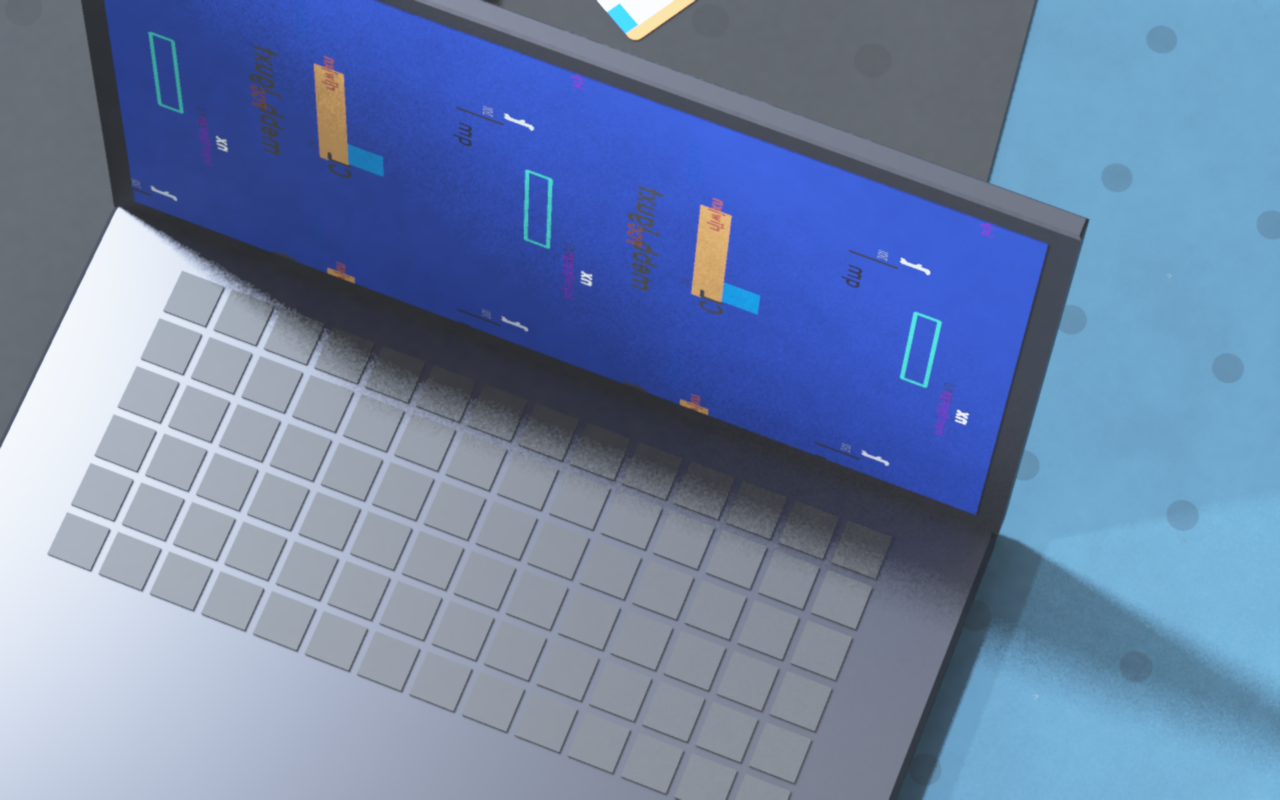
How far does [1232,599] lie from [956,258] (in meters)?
0.21

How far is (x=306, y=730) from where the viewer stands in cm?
128.8

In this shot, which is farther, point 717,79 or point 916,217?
point 717,79

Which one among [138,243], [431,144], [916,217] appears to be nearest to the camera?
[916,217]

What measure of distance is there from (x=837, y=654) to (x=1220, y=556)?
138mm

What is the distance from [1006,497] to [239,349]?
26.9 cm

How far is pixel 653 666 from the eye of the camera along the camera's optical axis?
1.29 metres

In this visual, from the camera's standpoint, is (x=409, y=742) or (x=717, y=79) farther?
(x=717, y=79)

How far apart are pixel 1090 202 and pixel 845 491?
144mm

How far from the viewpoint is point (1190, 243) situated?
1360mm

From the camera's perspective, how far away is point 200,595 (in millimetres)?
1305

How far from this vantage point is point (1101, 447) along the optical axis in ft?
4.38

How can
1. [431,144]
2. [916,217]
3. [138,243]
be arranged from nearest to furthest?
[916,217] → [431,144] → [138,243]

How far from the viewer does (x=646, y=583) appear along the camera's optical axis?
1.30 m

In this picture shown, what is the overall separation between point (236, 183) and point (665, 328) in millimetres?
155

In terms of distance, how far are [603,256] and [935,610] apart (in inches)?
6.64

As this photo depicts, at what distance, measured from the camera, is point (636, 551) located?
130.8 cm

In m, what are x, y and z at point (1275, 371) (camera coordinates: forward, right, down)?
(1.343, 0.220, -0.010)

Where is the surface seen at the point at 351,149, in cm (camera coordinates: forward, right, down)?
(125.4, -9.3, -8.1)

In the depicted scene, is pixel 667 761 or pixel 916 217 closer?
pixel 916 217

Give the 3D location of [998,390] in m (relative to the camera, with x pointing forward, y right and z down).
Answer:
(1.225, 0.113, -0.003)

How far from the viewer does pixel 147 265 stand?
4.418 ft

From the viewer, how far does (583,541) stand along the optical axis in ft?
4.29
